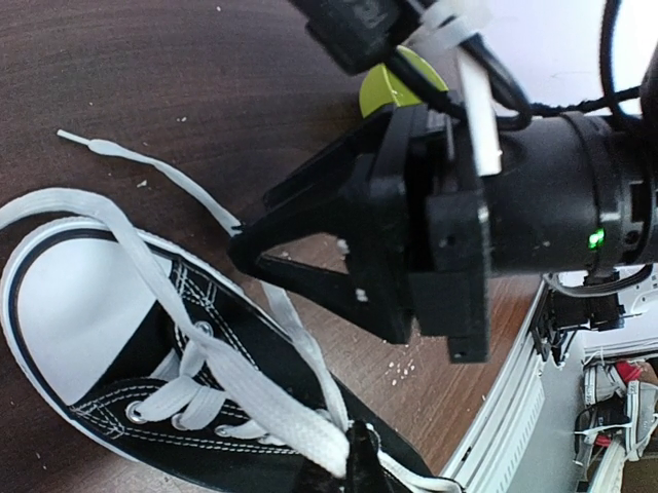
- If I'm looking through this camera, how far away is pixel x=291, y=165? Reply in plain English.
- The scene depth at pixel x=291, y=165 is 0.218 m.
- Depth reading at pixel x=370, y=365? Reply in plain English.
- Looking through the camera, pixel x=370, y=365 is about 0.223 m away.
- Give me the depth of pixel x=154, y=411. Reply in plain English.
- Measured from the camera, pixel x=154, y=411 is 0.098 m away.
